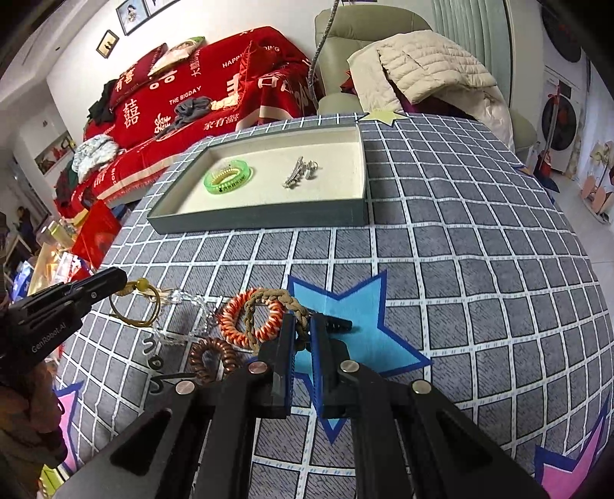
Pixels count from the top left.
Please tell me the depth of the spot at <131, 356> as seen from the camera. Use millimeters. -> about 189 millimeters
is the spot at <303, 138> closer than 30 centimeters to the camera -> no
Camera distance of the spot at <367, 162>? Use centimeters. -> about 30.5 centimeters
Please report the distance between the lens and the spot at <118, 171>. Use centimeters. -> about 120.7 centimeters
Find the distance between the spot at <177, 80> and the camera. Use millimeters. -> about 1197 millimeters
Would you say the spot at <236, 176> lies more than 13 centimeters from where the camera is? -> yes
